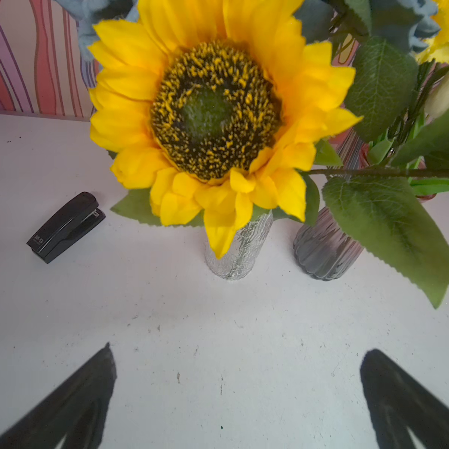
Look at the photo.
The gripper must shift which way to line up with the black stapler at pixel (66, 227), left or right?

left

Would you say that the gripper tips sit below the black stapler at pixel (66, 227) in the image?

yep

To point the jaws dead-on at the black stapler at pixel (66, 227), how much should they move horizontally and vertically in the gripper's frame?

left: 23.8 cm / down: 7.9 cm

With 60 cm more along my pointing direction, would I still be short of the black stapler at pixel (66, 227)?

nope

